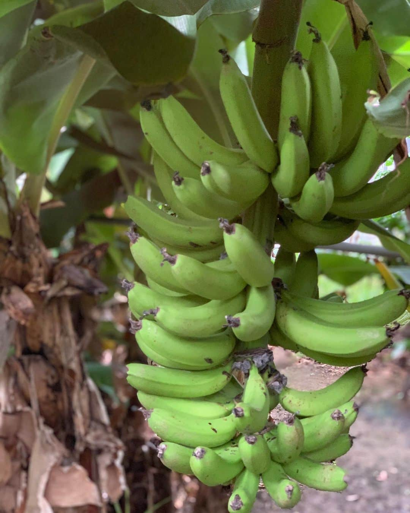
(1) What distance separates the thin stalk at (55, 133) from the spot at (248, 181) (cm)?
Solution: 57.6 centimetres
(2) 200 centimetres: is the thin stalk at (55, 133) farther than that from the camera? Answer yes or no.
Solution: no
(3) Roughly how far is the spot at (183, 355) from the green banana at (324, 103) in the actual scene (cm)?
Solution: 33.7 centimetres
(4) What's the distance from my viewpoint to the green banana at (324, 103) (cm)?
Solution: 82.5 centimetres
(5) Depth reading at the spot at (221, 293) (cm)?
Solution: 81.2 centimetres
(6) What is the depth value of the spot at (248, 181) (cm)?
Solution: 82.3 centimetres
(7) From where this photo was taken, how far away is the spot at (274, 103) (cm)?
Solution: 85.5 centimetres
